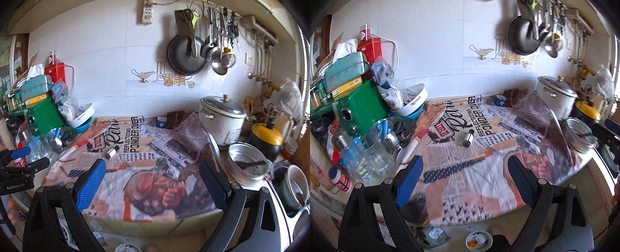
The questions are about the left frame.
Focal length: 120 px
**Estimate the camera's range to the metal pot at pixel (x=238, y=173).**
33.5cm

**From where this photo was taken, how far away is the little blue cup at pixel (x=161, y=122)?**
65.4cm

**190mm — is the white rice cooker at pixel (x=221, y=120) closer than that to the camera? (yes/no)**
no

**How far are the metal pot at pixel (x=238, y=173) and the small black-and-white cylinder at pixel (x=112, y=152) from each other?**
50.8cm

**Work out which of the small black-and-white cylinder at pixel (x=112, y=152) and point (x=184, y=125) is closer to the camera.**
the small black-and-white cylinder at pixel (x=112, y=152)

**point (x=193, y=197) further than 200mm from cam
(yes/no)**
yes

